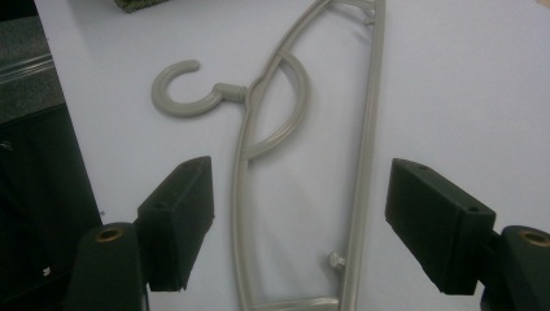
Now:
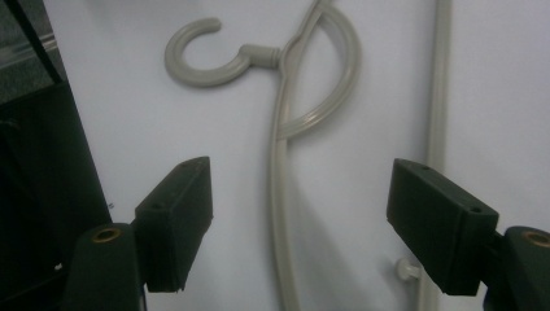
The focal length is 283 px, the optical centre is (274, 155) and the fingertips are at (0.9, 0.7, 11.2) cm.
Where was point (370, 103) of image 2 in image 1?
[317, 130]
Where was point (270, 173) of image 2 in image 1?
[233, 187]
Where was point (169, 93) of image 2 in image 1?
[153, 122]
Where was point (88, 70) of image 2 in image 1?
[85, 99]
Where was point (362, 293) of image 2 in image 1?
[304, 280]
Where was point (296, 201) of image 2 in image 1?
[254, 210]
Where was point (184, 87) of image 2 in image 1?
[167, 117]
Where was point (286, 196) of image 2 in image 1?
[245, 206]
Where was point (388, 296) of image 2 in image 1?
[324, 281]
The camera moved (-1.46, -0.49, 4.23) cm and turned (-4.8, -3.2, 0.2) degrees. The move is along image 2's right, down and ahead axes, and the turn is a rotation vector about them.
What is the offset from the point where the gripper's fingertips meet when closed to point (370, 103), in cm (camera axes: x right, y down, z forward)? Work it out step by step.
In image 1: (317, 130)
Lens distortion: small
With the camera's turn undone = (317, 130) rotated by (4.8, 3.2, -0.2) degrees = (334, 105)
Shift in x = 334 - 370 = -36 px
Pixels from centre = 334 - 274 = 60 px
Depth = (focal length · move right - pixels from centre · move ahead) / shift = (283 · (-1.46) - 60 · 4.23) / (-36) = (-413.18 - 253.8) / (-36) = -666.98 / (-36) = 18.5 cm
Right of the camera = (x - centre x) · depth / focal length = (370 - 274) · 18.5 / 283 = 6.3 cm
Down from the camera = (y - centre y) · depth / focal length = (103 - 155) · 18.5 / 283 = -3.4 cm
Offset = (right, down, depth) - fingertips = (6.3, -3.4, 18.5) - (0.9, 0.7, 11.2) = (5.4, -4.1, 7.3) cm
Between the fingers? no
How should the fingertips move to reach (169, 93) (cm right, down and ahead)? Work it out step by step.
In image 1: (153, 122)
Lens distortion: small
With the camera's turn undone = (153, 122) rotated by (4.8, 3.2, -0.2) degrees = (170, 99)
Shift in y = 99 - 93 = 6 px, too small to triangulate
Depth by eye ≈ 18.7 cm
Right of the camera = (x - centre x) · depth / focal length = (169 - 274) · 18.7 / 283 = -6.9 cm
Down from the camera = (y - centre y) · depth / focal length = (93 - 155) · 18.7 / 283 = -4.1 cm
Offset = (right, down, depth) - fingertips = (-6.9, -4.1, 18.7) - (0.9, 0.7, 11.2) = (-7.8, -4.8, 7.5) cm
Between the fingers? no
